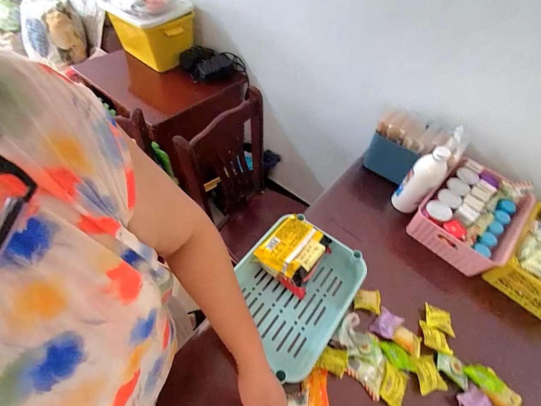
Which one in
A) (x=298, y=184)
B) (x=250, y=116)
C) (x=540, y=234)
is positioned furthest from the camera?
(x=298, y=184)

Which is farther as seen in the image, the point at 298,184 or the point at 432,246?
the point at 298,184

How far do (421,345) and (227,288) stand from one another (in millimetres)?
522

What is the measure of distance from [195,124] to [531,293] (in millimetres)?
1308

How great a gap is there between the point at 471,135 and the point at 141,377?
40.69 inches

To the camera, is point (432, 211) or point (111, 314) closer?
point (111, 314)

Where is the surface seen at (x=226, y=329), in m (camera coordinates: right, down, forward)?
(-0.071, 0.205, 0.440)

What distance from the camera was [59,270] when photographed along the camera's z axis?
212 mm

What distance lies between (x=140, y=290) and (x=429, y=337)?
654mm

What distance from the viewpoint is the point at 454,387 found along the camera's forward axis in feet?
1.958

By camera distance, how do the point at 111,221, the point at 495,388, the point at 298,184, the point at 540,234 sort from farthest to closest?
the point at 298,184 → the point at 540,234 → the point at 495,388 → the point at 111,221

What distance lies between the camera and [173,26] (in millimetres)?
1219

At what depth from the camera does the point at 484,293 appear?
0.772 meters

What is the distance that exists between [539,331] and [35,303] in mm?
1026

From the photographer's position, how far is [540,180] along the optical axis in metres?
0.892

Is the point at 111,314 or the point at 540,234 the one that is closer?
the point at 111,314

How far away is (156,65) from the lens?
132.5 centimetres

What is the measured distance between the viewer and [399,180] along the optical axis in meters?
0.894

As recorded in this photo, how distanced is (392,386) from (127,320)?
567 mm

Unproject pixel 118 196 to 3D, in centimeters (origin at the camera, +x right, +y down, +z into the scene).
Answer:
(-13.6, -0.6, 24.5)

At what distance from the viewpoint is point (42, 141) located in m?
0.188

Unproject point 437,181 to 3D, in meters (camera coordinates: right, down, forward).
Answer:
(0.463, -0.059, 0.756)

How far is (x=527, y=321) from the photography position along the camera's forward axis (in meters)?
0.712
